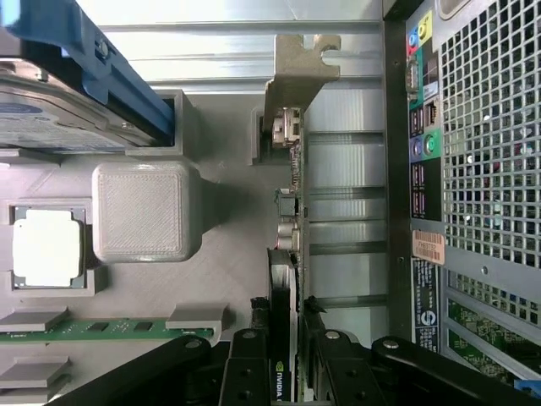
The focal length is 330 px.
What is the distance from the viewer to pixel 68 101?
0.358 feet

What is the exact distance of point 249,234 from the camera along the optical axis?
236 millimetres

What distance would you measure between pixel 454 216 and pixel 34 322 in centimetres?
26.0

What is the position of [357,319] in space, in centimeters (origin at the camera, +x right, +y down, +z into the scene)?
(6.4, 8.3, 24.4)

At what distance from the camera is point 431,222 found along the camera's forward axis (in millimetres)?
200

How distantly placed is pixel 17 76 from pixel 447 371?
14.0 cm

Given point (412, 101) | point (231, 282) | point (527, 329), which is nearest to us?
point (527, 329)

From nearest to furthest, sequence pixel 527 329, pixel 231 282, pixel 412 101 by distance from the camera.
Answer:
pixel 527 329, pixel 412 101, pixel 231 282

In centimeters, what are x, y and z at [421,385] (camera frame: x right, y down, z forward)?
(4.1, 4.9, 9.0)

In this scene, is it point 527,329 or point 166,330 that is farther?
point 166,330

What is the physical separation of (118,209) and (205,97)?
160mm

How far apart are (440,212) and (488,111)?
0.203ft

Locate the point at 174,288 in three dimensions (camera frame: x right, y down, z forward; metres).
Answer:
(-0.067, 0.058, 0.234)

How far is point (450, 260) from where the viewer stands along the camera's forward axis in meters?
0.181

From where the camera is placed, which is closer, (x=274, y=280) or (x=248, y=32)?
(x=274, y=280)

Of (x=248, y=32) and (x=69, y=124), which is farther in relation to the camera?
(x=248, y=32)

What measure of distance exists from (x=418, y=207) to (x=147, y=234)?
181 mm

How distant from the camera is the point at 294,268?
14.6cm

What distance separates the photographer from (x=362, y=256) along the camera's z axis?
0.801 ft

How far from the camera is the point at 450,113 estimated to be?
178 millimetres

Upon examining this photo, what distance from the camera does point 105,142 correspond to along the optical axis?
7.15 inches

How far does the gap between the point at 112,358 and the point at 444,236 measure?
0.766 ft

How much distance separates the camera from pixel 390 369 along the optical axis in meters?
0.096
